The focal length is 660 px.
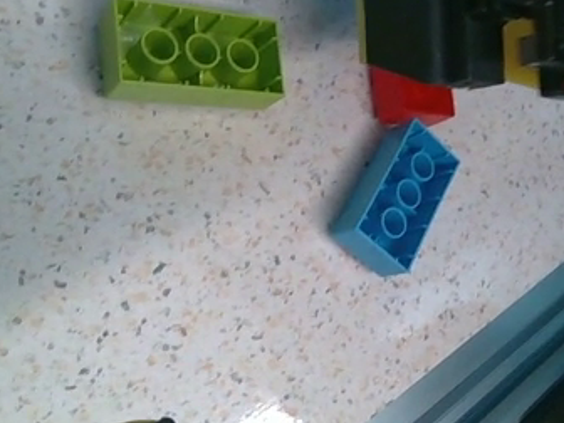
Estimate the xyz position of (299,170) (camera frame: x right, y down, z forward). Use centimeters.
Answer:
(0.8, -1.7, 28.0)

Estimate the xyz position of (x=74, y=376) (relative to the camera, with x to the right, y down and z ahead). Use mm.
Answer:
(-68, 55, 224)

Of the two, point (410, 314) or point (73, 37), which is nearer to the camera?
point (73, 37)

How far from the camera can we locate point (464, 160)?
32.9 centimetres

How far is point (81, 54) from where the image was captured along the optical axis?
0.245 m

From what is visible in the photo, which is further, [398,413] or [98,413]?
[398,413]

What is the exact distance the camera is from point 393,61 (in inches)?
8.98

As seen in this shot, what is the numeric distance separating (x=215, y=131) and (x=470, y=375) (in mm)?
168

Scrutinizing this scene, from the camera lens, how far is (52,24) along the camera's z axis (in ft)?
0.792

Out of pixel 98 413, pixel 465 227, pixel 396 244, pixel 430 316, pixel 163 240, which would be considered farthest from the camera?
pixel 465 227

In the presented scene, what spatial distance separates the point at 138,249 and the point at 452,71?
0.126 m

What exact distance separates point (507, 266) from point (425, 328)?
67mm

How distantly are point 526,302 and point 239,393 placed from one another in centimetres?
17.0

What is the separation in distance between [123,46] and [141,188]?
0.050m

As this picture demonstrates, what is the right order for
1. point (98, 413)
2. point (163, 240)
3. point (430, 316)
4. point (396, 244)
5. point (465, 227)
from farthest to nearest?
1. point (465, 227)
2. point (430, 316)
3. point (396, 244)
4. point (163, 240)
5. point (98, 413)

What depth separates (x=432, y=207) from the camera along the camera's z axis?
283mm

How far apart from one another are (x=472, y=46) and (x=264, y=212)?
10.6 centimetres

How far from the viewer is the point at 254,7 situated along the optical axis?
0.283 metres

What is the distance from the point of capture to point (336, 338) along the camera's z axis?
0.900 ft

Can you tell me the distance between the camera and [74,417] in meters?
0.222

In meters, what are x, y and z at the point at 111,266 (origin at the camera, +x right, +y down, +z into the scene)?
(-0.058, 0.019, 0.236)

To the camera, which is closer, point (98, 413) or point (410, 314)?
point (98, 413)

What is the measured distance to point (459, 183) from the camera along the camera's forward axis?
0.325m
